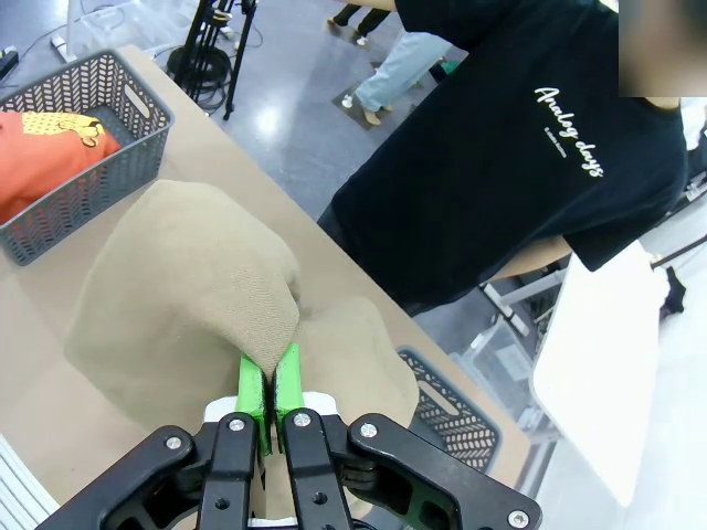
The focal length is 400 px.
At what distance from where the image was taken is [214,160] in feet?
2.092

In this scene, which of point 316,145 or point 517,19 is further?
point 316,145

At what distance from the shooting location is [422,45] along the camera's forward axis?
1721mm

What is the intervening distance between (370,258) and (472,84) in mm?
387

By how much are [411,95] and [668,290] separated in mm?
2073

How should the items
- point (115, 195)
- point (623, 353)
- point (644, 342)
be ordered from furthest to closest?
point (644, 342) > point (623, 353) > point (115, 195)

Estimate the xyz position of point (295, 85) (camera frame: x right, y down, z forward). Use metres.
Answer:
(-0.332, -1.068, 2.091)

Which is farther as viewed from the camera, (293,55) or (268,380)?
(293,55)

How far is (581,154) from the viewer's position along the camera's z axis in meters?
0.446

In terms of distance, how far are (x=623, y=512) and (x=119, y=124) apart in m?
2.021

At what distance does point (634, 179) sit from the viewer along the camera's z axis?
43.2 centimetres

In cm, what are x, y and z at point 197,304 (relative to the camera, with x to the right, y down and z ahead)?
(-5.3, 1.0, 12.7)

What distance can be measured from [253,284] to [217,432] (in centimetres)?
5.6

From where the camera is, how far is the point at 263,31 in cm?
218.6

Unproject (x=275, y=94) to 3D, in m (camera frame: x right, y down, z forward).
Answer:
(-0.423, -0.969, 1.992)

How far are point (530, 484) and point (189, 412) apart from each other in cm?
205.1

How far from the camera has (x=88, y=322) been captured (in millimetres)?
143

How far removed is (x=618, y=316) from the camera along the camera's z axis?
3.566 ft

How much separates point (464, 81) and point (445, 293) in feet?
1.235

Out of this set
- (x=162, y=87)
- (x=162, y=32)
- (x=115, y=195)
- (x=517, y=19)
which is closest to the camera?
(x=517, y=19)

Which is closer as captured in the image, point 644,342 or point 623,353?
point 623,353

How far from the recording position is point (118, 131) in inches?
22.32

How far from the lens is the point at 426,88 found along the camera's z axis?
8.993ft
